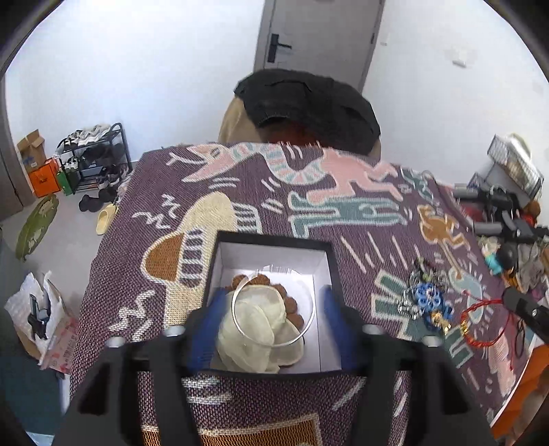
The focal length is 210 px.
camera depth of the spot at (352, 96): 22 inches
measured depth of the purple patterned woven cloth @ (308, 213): 12 inches
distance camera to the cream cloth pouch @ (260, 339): 6 inches
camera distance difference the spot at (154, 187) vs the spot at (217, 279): 4 inches
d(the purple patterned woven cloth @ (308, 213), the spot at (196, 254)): 7 inches
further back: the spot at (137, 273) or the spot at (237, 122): The spot at (237, 122)
